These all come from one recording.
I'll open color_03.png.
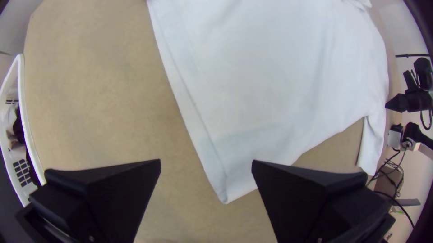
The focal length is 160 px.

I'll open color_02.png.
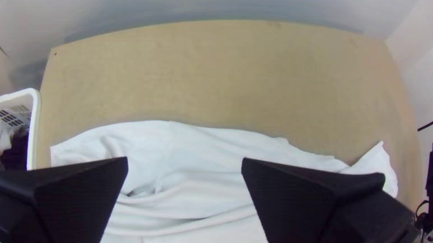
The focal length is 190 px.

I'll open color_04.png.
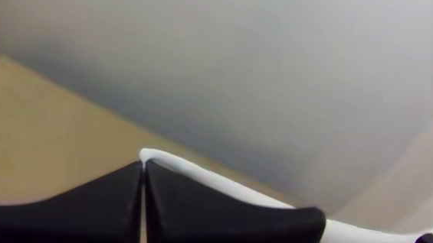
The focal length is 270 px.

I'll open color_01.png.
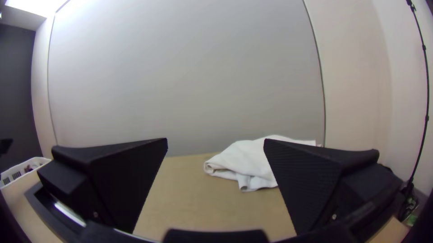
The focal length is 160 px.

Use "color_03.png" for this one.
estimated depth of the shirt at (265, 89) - 17.6 centimetres
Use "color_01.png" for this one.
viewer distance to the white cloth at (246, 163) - 37.6 centimetres
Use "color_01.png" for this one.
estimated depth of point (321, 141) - 68.8 centimetres
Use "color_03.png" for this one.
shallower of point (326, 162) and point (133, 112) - point (133, 112)
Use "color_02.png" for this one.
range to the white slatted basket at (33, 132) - 27.0 centimetres
